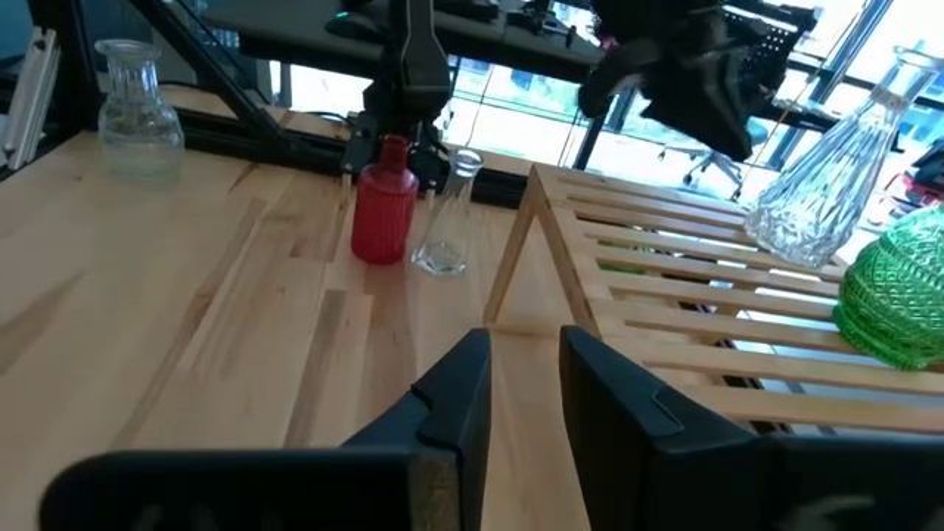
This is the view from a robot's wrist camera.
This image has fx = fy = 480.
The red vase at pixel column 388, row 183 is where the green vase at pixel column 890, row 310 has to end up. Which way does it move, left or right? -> Left.
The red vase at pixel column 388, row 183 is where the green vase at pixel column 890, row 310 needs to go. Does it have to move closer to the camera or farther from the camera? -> Farther.
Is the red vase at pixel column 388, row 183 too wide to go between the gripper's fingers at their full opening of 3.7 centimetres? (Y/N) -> Y.
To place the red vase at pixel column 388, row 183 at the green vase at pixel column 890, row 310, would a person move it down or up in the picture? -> Down.
